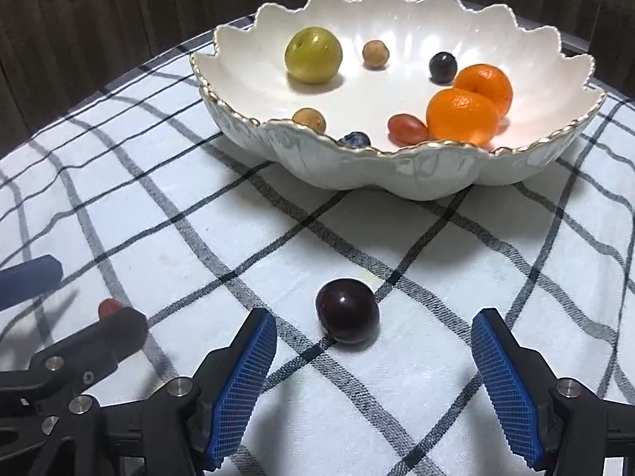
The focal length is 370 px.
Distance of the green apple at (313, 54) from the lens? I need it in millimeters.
270
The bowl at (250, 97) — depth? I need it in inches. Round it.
10
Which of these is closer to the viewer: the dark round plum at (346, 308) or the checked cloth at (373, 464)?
checked cloth
